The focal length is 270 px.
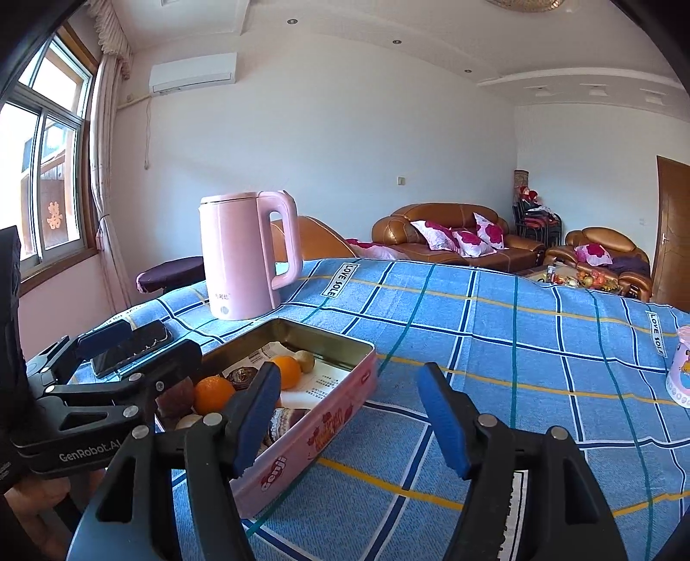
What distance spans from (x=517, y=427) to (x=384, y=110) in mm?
3004

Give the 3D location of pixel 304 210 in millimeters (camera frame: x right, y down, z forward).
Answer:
(-407, -802, 2335)

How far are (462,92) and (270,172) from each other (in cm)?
290.6

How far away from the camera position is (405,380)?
272mm

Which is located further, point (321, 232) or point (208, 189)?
point (208, 189)

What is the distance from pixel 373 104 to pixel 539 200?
9.771 ft

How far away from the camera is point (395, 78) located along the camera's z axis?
7.265 feet

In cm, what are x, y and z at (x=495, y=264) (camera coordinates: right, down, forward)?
(140.8, -31.2, 224.9)

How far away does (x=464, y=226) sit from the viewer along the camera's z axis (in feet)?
8.918

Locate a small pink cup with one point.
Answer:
[682,376]

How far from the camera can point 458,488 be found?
0.475 feet

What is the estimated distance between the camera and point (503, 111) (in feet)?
9.755

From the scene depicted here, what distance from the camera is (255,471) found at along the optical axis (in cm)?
13.2

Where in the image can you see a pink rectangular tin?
(302, 449)

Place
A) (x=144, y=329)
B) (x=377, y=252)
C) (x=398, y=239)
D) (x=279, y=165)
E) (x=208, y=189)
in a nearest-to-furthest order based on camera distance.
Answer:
1. (x=144, y=329)
2. (x=377, y=252)
3. (x=208, y=189)
4. (x=279, y=165)
5. (x=398, y=239)

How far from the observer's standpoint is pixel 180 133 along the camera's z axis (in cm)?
160.3

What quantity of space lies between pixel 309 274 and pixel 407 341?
0.275 metres

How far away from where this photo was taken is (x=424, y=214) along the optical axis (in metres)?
2.594

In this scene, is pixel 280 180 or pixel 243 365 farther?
pixel 280 180

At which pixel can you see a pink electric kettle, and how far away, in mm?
[246, 255], 410 mm
